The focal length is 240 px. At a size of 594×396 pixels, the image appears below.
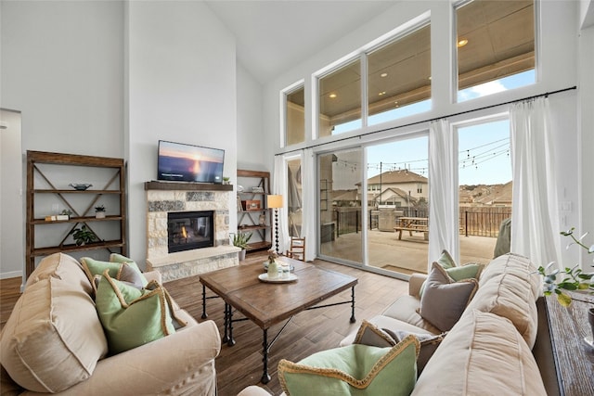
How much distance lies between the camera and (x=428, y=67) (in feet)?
11.5

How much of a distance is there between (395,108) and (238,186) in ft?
11.1

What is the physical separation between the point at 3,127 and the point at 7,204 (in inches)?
47.9

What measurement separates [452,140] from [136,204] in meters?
4.75

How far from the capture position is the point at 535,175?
8.43ft

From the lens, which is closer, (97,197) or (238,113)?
(97,197)

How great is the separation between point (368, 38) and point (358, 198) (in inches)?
105

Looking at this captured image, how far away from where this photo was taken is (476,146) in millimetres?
3123

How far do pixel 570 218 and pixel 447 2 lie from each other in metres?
3.00

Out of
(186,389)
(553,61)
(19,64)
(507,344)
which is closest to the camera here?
(507,344)

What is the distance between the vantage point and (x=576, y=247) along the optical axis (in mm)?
2396

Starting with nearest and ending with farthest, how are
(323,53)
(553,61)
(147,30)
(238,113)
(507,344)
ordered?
(507,344), (553,61), (147,30), (323,53), (238,113)

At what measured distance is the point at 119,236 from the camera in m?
4.03

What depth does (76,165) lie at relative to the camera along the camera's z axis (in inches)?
145

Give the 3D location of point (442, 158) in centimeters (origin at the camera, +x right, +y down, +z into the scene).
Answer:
(194, -53, 320)

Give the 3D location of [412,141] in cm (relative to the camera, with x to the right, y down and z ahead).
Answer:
(178, -87, 369)

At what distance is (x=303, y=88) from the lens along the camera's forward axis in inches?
206

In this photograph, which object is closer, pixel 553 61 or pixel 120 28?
pixel 553 61

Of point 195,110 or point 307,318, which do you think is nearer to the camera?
point 307,318

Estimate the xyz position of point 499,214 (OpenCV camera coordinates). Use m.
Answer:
(2.57, 0.21, 3.04)

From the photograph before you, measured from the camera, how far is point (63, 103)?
358cm

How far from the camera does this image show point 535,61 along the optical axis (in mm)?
2691

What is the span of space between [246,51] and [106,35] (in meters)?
2.50
